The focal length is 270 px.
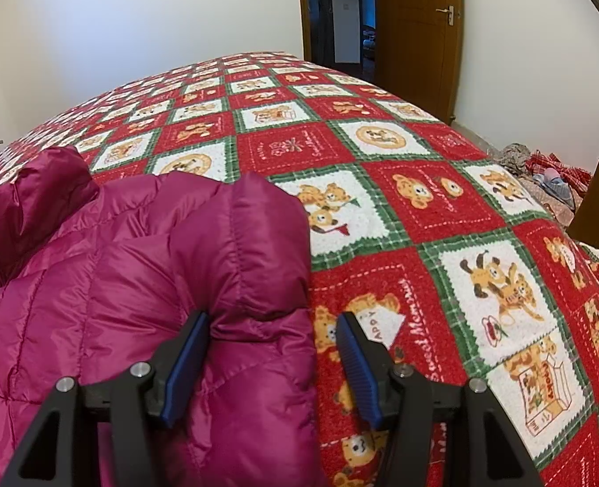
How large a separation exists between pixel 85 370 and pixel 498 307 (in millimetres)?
197

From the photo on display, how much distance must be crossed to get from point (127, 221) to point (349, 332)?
0.437ft

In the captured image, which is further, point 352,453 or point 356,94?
point 356,94

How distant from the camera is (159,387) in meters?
0.06

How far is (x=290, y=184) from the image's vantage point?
0.606 feet

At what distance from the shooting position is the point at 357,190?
6.99 inches

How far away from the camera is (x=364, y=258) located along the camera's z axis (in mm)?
137

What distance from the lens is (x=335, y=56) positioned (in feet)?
9.83

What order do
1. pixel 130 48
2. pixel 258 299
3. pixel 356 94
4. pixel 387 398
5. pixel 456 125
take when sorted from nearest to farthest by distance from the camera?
pixel 387 398
pixel 258 299
pixel 356 94
pixel 130 48
pixel 456 125

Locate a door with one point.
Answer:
(419, 13)

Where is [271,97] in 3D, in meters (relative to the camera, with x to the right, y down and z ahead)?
(-0.036, -0.207, 0.343)

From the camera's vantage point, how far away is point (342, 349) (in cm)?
9.9

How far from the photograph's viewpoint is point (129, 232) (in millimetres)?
130

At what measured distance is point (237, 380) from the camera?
85 mm

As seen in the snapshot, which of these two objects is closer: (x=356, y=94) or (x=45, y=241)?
(x=45, y=241)

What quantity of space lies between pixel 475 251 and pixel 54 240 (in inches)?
10.91

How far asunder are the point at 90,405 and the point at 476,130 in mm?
2121

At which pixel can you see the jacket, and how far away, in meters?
[101, 283], 0.101 meters

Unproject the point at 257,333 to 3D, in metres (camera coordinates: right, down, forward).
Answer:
(-0.015, 0.033, 0.095)
